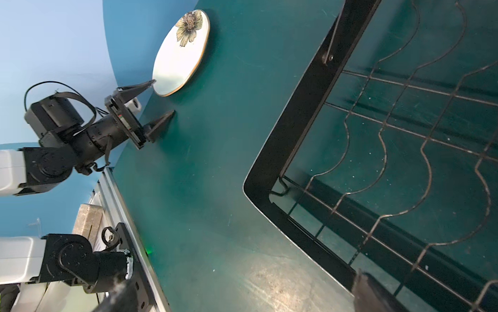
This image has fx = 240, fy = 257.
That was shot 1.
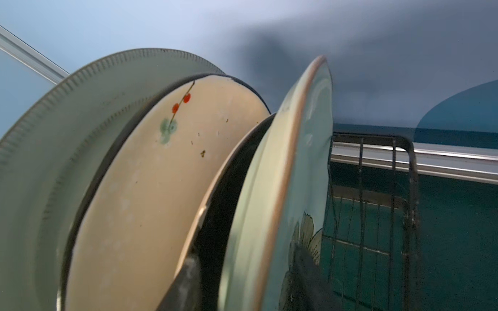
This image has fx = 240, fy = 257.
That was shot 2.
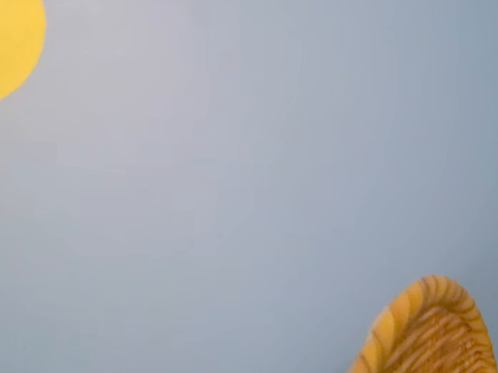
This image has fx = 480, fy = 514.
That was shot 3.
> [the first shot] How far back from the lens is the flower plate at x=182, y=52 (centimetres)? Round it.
approximately 54 centimeters
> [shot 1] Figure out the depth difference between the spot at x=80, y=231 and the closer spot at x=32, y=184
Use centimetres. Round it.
approximately 21 centimeters
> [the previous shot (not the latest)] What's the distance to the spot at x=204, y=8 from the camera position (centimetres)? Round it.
approximately 27 centimeters
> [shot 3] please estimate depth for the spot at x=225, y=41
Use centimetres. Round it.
approximately 27 centimeters
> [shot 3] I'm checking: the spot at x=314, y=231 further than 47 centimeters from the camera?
no
